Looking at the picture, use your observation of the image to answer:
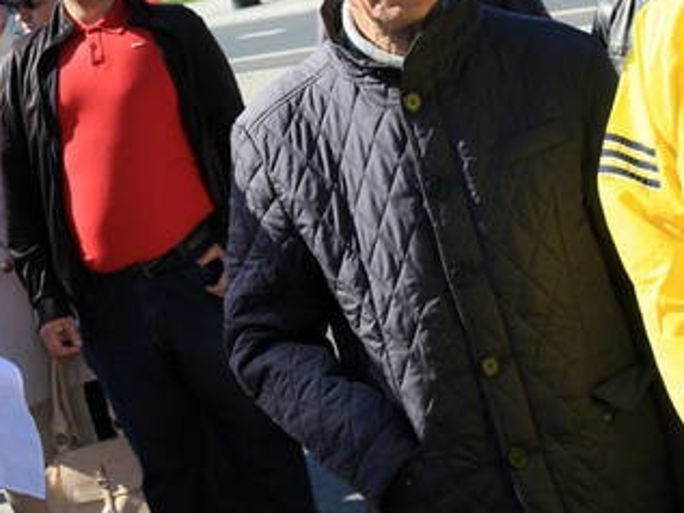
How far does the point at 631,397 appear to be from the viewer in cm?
336

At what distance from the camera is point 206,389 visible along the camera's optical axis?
5.85 meters

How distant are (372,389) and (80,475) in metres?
2.99

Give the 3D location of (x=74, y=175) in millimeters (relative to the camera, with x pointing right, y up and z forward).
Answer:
(-771, 234, 5846)

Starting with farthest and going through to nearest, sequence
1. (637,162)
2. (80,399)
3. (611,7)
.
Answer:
(80,399) > (611,7) > (637,162)

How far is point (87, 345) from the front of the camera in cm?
603

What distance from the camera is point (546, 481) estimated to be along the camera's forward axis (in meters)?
3.36

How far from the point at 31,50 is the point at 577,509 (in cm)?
308

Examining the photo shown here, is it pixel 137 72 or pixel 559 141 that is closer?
pixel 559 141

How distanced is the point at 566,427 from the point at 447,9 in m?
0.74

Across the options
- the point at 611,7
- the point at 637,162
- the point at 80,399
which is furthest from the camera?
the point at 80,399

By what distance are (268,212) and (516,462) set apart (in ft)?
2.09

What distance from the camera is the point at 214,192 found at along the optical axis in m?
5.81

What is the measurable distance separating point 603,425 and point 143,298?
2.61 metres

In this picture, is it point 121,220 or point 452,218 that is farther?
point 121,220

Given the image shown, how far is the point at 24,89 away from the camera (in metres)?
5.94

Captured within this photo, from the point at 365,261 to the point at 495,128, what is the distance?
322 millimetres

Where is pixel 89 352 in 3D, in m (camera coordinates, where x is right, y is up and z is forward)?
(-0.75, -0.28, 6.04)

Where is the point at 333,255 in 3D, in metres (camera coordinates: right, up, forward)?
(-0.01, 0.00, 3.52)

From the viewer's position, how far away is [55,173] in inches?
232

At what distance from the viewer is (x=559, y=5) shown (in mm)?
21870

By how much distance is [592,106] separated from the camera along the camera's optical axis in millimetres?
3439
